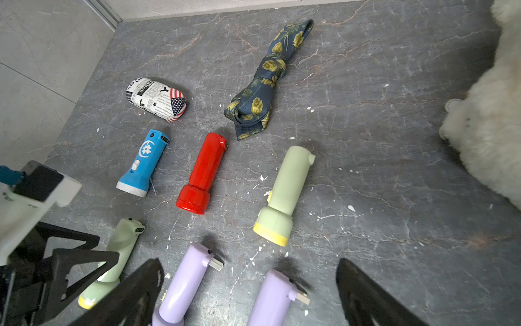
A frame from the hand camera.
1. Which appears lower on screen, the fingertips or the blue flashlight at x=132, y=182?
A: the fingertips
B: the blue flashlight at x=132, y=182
A
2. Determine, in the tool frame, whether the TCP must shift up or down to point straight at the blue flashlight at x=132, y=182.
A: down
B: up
A
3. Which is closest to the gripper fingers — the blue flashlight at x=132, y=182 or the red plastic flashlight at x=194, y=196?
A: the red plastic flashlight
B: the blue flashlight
A
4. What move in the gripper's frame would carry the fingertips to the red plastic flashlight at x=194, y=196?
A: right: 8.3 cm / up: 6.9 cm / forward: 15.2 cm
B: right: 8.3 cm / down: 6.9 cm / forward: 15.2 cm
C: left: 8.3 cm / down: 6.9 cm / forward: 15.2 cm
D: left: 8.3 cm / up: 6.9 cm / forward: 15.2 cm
C
